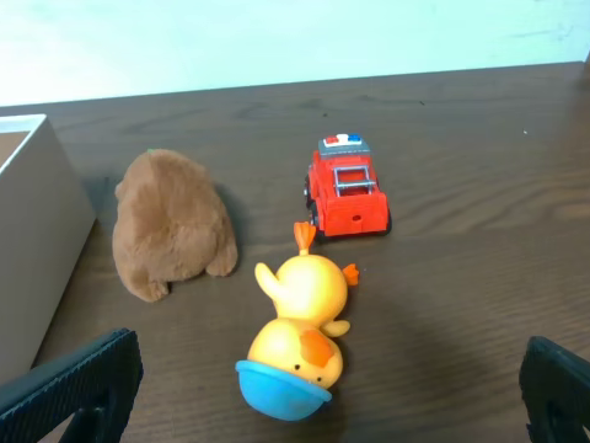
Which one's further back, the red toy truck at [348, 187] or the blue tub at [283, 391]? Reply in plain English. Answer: Looking at the red toy truck at [348, 187] and the blue tub at [283, 391], the one further back is the red toy truck.
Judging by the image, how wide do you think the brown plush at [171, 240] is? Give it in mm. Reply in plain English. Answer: The brown plush at [171, 240] measures 79 mm across.
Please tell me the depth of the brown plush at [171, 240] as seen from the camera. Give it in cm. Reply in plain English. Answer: Measured from the camera, the brown plush at [171, 240] is 27.6 cm away.
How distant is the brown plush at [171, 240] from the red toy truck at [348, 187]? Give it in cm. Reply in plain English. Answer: The red toy truck at [348, 187] and the brown plush at [171, 240] sit about 13.4 cm from each other.
